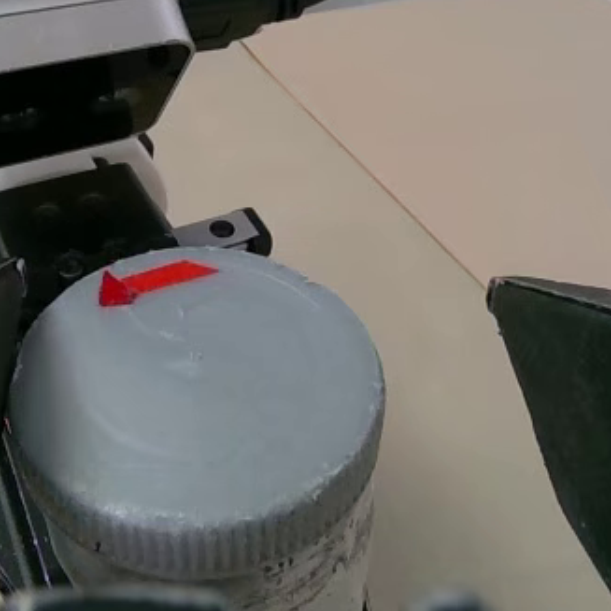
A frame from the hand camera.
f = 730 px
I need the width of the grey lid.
46 mm
